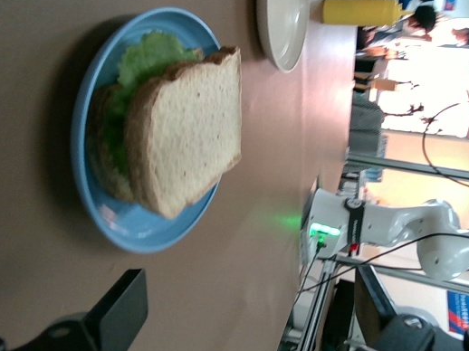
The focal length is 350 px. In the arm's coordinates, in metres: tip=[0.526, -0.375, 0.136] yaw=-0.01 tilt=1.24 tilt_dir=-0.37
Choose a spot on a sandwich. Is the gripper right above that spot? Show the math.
Sandwich: at (186, 143)
Where the gripper would land: (26, 214)
Offset right in the picture ~ 0.077 m
Offset up in the picture ~ 0.023 m
Picture right, in the arm's axes = (cos(yaw), sin(yaw)) = (cos(-0.01), sin(-0.01)) = (1.000, -0.010)
Picture up, in the arm's axes = (-sin(yaw), cos(yaw)) = (0.010, 1.000)
Move = offset right * picture right + offset up * picture up = 0.077 * (1.000, -0.010) + 0.023 * (0.010, 1.000) = (0.077, 0.022) m
Goal = tip + move = (0.526, -0.375) + (0.077, 0.022) = (0.603, -0.353) m
Length of the move = sqrt(0.077**2 + 0.022**2) = 0.080 m
Lined up (within 0.02 m)? 0.080 >= 0.02, so no
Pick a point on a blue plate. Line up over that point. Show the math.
Blue plate: at (119, 224)
Where the gripper would land: (26, 214)
Offset right in the picture ~ 0.053 m
Offset up in the picture ~ -0.043 m
Picture right, in the arm's axes = (cos(yaw), sin(yaw)) = (cos(-0.01), sin(-0.01)) = (1.000, -0.010)
Picture up, in the arm's axes = (-sin(yaw), cos(yaw)) = (0.010, 1.000)
Move = offset right * picture right + offset up * picture up = 0.053 * (1.000, -0.010) + (-0.043) * (0.010, 1.000) = (0.053, -0.044) m
Goal = tip + move = (0.526, -0.375) + (0.053, -0.044) = (0.579, -0.419) m
Length of the move = sqrt(0.053**2 + (-0.044)**2) = 0.069 m
Lined up before moving (within 0.02 m)? 0.069 >= 0.02, so no
